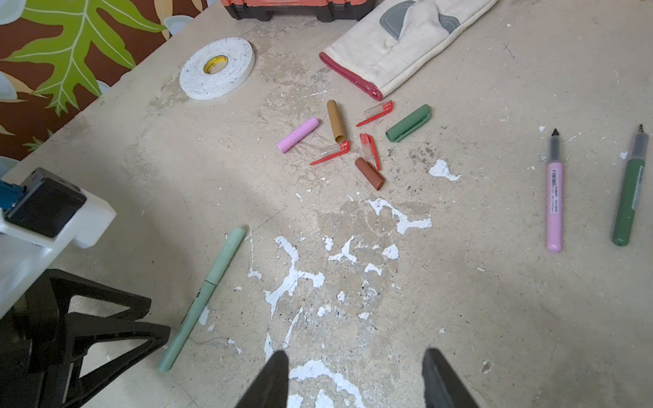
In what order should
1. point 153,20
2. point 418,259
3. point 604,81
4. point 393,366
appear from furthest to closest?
point 153,20 > point 604,81 > point 418,259 > point 393,366

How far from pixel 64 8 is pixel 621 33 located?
780mm

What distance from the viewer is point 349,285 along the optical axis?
27.3 centimetres

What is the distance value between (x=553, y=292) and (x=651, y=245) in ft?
0.288

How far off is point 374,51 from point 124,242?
0.383 metres

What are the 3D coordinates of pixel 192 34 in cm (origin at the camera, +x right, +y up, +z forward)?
(-24.0, 28.6, 55.6)

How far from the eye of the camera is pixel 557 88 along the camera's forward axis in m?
0.303

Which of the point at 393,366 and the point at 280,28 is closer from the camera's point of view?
the point at 393,366

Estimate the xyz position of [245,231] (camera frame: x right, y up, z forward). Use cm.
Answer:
(-8.6, -2.8, 33.2)

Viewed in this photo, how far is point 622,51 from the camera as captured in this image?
0.987 ft

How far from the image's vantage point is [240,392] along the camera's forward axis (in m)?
0.260

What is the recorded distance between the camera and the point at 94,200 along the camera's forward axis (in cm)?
21.3

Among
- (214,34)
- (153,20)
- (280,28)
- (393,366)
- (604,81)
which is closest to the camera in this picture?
(393,366)

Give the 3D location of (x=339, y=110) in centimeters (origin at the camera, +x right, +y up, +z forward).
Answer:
(1.9, 11.0, 37.5)

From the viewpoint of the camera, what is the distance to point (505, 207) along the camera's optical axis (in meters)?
0.263

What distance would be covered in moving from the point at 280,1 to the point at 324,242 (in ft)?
1.224

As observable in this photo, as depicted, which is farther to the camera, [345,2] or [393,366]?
[345,2]

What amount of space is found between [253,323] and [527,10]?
486 mm

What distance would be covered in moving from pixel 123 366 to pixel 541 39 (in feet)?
1.730

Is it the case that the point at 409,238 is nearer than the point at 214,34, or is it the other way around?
the point at 409,238

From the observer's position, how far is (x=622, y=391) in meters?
0.187

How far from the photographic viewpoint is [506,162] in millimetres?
282

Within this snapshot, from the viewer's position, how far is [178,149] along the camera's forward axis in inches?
16.67
